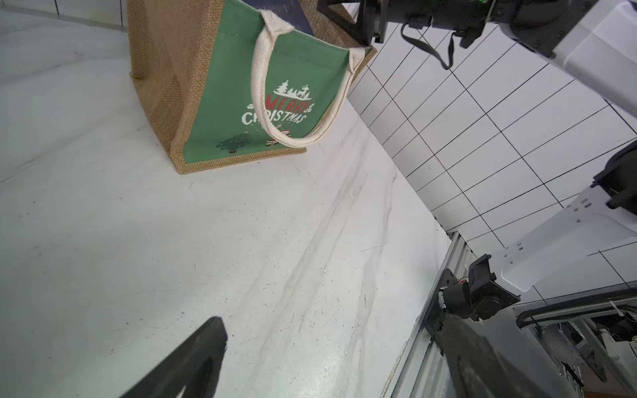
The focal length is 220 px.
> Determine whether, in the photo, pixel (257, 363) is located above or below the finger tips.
below
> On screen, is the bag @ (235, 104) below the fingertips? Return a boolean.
false
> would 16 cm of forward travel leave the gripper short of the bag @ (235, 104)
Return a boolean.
true
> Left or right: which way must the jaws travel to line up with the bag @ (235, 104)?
left
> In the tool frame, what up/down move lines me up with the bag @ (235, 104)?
up 6.3 cm
